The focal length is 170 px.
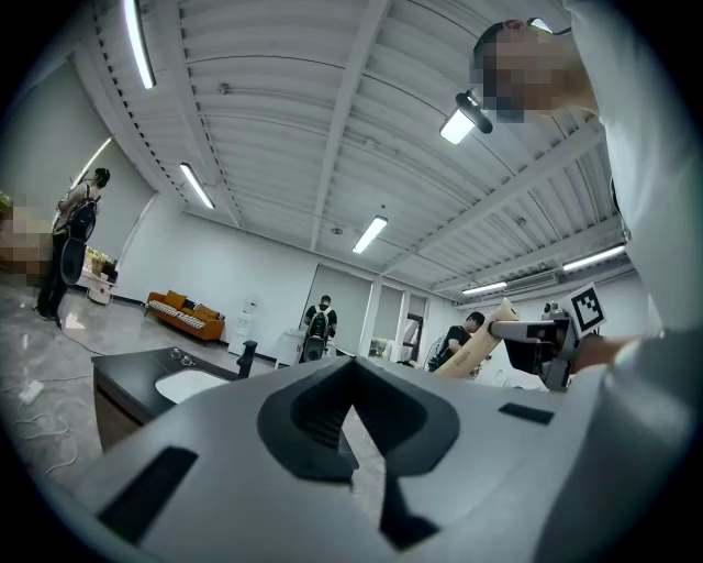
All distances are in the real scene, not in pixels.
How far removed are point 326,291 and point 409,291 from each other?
2.391 metres

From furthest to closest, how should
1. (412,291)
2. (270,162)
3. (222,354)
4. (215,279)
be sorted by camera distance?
(412,291)
(215,279)
(222,354)
(270,162)

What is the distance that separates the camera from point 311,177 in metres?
2.075

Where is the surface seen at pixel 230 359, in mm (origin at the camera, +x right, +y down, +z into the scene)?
(-2188, 1438, 2437)

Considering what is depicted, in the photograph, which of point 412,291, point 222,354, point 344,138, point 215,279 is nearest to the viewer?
point 344,138

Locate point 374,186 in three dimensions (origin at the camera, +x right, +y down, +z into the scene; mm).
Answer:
(302, -1242, 2027)

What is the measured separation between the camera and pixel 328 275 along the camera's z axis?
4171 millimetres

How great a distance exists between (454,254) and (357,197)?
222.9 cm

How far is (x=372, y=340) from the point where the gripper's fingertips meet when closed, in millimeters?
4327

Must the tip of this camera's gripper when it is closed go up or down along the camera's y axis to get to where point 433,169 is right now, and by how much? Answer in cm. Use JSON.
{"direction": "up", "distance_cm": 129.8}

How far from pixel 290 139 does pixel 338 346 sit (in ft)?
13.163

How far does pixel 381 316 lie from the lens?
14.179 feet

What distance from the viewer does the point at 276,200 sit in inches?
105.59

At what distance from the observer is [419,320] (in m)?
4.697

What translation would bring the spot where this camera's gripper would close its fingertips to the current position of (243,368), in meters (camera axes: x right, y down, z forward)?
(-0.468, 0.328, 0.474)

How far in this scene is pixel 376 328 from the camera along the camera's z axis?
4205 mm

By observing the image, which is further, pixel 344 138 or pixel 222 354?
pixel 222 354

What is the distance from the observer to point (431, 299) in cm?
484.1

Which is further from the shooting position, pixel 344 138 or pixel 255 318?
pixel 255 318

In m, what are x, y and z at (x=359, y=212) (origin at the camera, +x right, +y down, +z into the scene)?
(0.139, -1.098, 2.606)

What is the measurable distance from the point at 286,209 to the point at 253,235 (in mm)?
1499

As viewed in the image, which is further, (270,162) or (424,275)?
(424,275)

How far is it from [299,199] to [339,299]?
2481 mm

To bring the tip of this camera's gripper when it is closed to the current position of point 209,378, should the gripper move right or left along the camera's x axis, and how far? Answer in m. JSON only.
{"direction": "left", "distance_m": 0.611}

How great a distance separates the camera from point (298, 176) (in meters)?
2.087

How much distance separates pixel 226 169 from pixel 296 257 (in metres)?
2.400

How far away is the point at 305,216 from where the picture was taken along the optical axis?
2977mm
